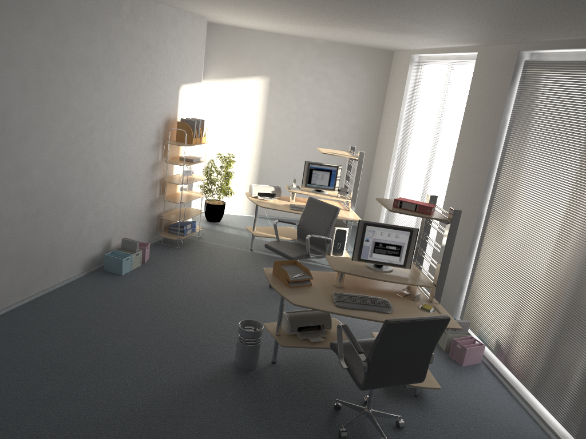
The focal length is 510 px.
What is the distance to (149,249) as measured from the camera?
20.6 ft

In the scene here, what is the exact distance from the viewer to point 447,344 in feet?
16.5

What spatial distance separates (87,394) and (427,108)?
5.68 meters

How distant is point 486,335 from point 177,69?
4839 mm

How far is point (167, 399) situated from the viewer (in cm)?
377

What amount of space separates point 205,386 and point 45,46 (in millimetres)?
3233

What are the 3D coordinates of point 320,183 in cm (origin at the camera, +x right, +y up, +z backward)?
(38, 50, -703)

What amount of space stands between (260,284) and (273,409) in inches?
89.5

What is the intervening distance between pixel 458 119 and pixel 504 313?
2.43 m

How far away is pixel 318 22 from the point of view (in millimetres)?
5492

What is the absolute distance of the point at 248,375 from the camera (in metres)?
4.20

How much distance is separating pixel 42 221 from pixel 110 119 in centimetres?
134

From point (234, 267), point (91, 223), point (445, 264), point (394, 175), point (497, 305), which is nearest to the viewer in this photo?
point (445, 264)

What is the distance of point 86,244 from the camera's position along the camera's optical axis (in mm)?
5546

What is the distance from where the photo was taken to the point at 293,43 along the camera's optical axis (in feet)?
26.2

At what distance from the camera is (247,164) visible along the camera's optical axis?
844 centimetres

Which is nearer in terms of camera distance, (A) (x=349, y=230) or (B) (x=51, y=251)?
(B) (x=51, y=251)

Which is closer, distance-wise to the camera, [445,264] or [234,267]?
[445,264]

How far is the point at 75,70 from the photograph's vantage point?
4851 mm

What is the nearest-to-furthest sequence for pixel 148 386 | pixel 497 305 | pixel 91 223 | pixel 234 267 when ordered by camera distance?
pixel 148 386, pixel 497 305, pixel 91 223, pixel 234 267

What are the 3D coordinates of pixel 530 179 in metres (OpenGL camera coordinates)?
(2.16, 0.36, -4.62)

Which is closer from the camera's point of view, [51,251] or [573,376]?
[573,376]

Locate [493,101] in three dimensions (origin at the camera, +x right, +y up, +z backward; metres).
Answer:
(2.06, 1.21, -5.21)
